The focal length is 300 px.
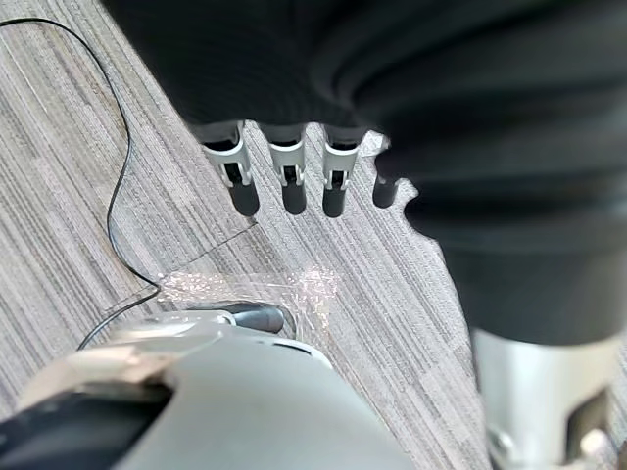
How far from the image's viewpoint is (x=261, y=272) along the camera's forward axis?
53.8 cm

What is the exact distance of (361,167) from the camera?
57.0cm

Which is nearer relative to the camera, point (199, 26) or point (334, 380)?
point (199, 26)

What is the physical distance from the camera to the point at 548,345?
0.07 m

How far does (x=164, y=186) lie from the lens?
0.53 meters

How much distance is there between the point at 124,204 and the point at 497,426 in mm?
606

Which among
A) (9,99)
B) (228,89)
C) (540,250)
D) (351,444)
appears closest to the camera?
(540,250)

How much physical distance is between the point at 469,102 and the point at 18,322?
0.71 m

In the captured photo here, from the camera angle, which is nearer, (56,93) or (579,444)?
(579,444)

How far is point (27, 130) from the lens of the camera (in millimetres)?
511

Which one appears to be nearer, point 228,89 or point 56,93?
point 228,89

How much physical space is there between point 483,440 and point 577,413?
0.67 metres

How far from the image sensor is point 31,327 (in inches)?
19.42

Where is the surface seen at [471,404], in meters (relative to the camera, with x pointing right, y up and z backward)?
(0.293, -0.314, -0.578)

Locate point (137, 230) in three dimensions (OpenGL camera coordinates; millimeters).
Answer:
(-324, 24, -524)

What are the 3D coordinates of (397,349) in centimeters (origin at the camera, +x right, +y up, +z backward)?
(14.2, -19.6, -55.3)

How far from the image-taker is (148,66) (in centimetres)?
7.4

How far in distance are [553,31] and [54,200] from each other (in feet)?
2.23

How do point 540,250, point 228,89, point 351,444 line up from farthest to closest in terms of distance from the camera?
1. point 351,444
2. point 228,89
3. point 540,250

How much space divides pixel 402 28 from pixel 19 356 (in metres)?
0.71

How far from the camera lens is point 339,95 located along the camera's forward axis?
0.07 m

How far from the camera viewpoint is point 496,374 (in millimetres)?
74

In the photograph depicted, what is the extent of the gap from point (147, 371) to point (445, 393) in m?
0.59
